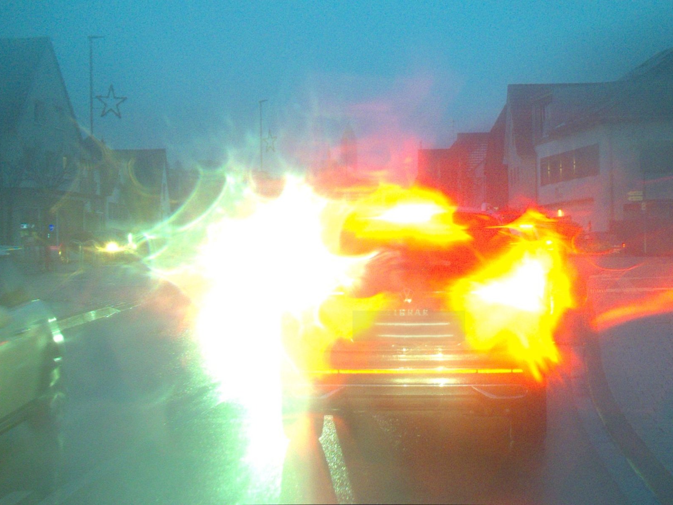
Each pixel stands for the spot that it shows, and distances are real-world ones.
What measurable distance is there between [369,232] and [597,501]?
228 cm

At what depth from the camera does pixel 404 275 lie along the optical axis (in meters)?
9.04

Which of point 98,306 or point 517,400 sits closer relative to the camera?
point 517,400

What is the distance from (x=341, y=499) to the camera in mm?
8419

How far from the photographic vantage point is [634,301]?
80.2ft

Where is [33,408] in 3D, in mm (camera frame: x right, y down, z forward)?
(-2043, 1042, 9737)

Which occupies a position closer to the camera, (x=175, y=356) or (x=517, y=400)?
(x=517, y=400)

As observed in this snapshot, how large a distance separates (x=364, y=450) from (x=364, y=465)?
9 centimetres

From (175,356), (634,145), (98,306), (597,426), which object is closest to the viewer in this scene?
(597,426)

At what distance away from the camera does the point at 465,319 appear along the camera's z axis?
902 cm

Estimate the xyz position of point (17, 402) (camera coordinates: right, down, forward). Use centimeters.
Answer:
(-206, 97, 934)

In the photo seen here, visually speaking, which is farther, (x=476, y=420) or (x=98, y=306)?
(x=98, y=306)

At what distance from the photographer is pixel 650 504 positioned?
801 centimetres

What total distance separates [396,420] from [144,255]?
176 feet

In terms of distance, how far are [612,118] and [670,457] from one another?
70297 mm

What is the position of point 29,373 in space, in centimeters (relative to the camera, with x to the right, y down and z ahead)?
(-204, 79, 959)

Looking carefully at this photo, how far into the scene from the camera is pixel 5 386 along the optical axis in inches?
357

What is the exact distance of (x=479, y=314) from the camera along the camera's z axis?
898 centimetres

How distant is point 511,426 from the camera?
898 centimetres

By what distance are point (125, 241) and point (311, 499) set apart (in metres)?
54.0

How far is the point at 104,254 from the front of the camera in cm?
5198

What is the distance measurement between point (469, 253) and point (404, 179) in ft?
2.04

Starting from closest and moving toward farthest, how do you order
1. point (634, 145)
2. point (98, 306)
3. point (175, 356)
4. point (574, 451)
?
point (574, 451)
point (175, 356)
point (98, 306)
point (634, 145)
